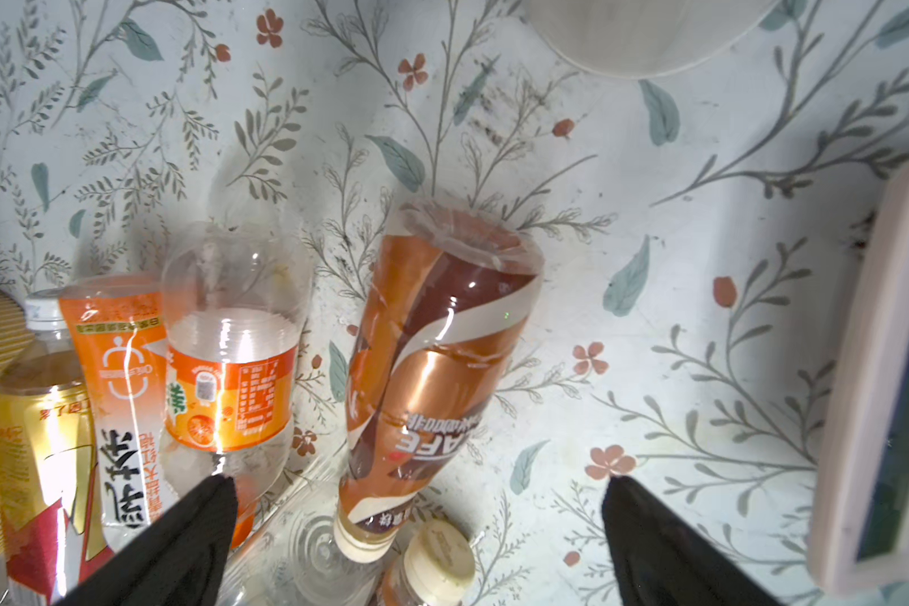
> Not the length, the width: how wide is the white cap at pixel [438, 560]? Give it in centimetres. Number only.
3.2
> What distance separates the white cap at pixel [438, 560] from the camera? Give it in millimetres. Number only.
175
